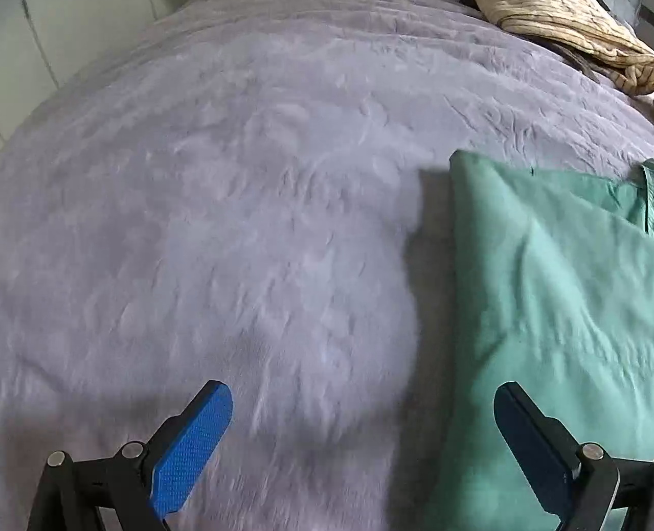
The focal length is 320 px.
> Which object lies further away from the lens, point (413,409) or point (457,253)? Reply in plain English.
I'd go with point (457,253).
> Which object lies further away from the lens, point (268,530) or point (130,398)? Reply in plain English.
I'd go with point (130,398).
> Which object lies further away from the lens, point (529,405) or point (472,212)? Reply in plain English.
I'd go with point (472,212).
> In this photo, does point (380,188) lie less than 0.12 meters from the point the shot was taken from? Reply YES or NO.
NO.
